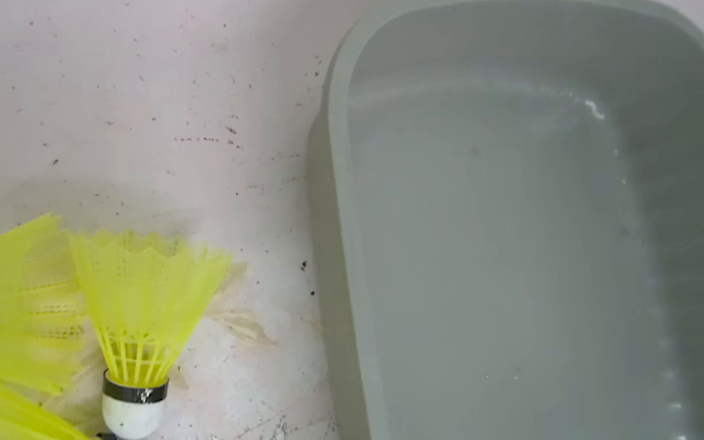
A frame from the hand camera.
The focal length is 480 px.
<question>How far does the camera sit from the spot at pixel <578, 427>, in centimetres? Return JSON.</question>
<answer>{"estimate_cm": 31.1}</answer>
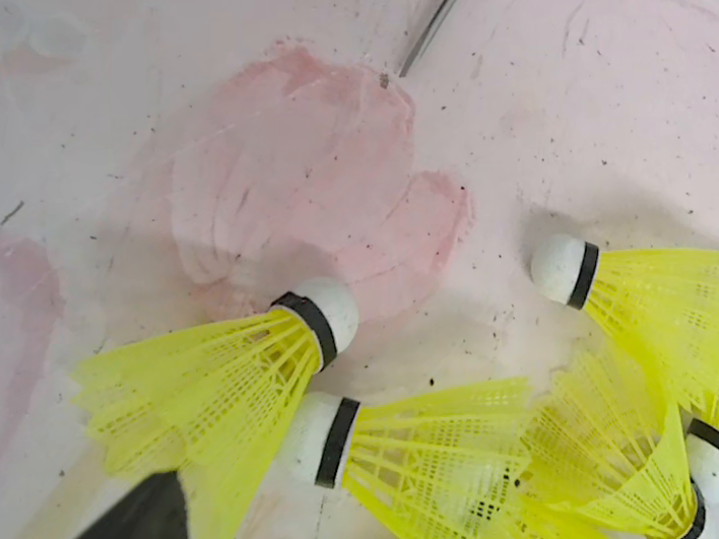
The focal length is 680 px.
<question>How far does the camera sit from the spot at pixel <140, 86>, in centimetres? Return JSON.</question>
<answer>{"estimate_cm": 26.3}</answer>
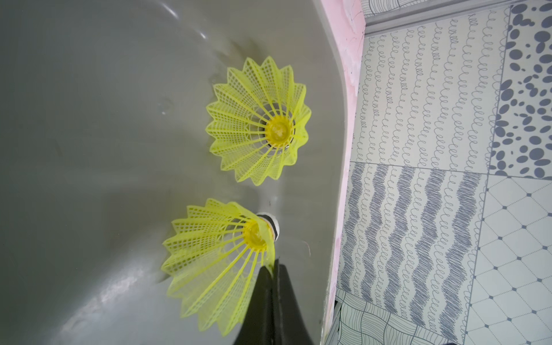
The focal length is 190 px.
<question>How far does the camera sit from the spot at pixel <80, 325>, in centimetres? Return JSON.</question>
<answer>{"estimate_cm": 7.8}</answer>
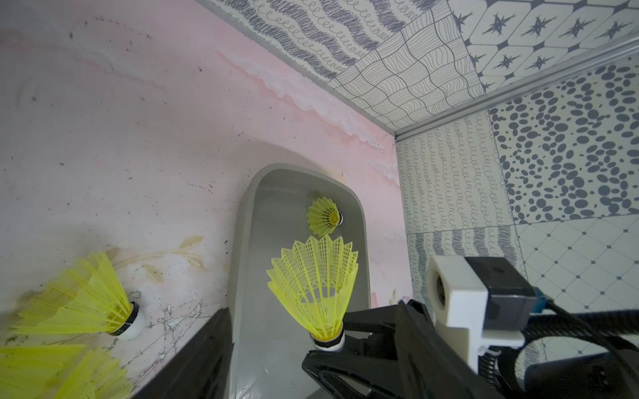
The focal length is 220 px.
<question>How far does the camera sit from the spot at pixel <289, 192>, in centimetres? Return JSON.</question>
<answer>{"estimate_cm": 39.0}</answer>
